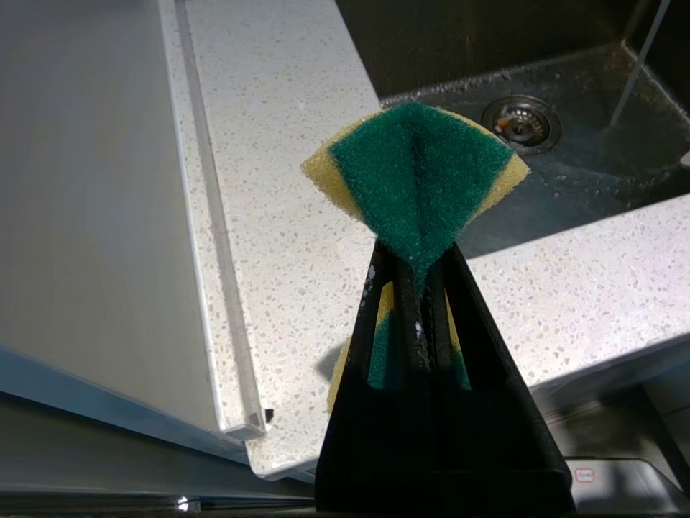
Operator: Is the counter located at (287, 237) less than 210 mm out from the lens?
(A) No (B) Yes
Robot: A
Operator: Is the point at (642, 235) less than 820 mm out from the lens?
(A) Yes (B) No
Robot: A
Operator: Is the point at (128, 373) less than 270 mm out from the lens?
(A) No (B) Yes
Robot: B
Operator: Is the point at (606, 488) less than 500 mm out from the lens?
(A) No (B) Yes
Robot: A
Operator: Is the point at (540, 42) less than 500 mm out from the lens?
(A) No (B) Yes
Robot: A
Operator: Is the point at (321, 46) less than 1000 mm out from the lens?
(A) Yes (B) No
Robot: A
